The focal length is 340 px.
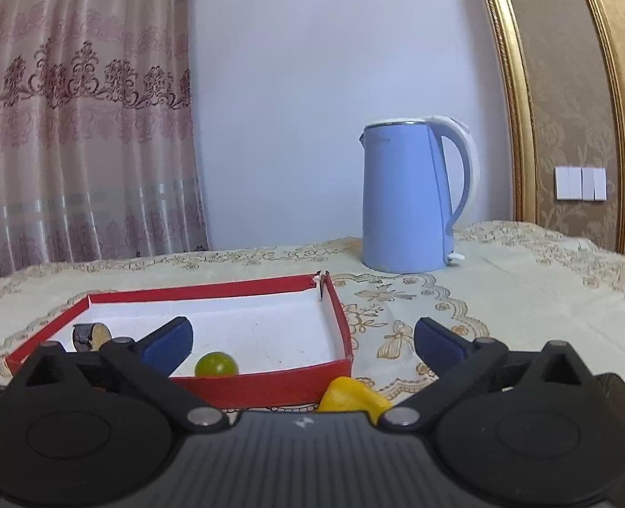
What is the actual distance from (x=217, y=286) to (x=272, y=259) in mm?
232

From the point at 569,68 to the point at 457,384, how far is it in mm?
1032

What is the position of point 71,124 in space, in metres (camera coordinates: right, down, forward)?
(-0.808, -0.426, 0.855)

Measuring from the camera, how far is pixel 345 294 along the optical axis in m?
0.419

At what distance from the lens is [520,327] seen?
11.09 inches

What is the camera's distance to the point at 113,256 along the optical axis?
102.5cm

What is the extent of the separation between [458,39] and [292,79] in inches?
24.13

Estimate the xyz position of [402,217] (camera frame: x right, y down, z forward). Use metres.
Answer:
(0.131, -0.053, 0.474)

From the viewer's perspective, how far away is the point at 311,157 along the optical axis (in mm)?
1183

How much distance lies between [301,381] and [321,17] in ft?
4.014

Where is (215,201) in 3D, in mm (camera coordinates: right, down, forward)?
(-415, -223, 1386)

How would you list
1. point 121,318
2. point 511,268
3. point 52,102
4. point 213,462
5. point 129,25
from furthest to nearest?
point 129,25 > point 52,102 > point 511,268 > point 121,318 > point 213,462

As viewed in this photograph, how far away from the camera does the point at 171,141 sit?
1.285 meters

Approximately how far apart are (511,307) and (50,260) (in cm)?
117.0

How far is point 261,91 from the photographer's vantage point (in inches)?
46.66

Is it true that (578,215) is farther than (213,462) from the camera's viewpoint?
Yes

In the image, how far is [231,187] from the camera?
133.9cm

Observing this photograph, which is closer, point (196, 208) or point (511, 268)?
point (511, 268)

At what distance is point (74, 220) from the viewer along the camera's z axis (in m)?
0.939

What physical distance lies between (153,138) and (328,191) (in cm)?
73.4

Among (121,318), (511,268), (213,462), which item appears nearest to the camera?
(213,462)

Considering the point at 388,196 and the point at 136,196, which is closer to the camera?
the point at 388,196

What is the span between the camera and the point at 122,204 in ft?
3.534
